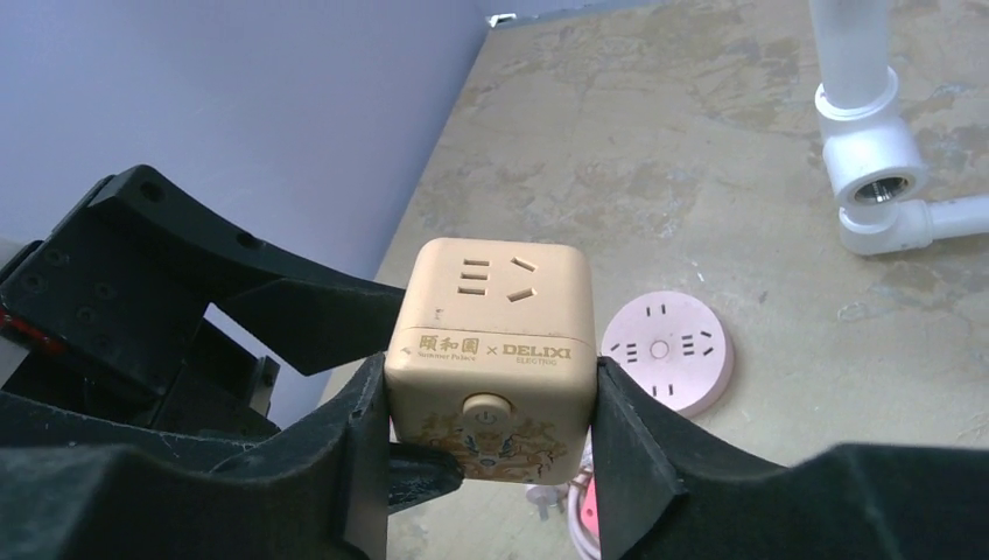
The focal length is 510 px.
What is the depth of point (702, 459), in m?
0.08
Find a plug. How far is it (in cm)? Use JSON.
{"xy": [492, 356], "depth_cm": 12.3}
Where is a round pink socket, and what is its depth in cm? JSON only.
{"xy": [667, 343], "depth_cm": 39.8}
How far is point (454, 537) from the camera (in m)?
0.47
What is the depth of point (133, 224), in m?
0.16
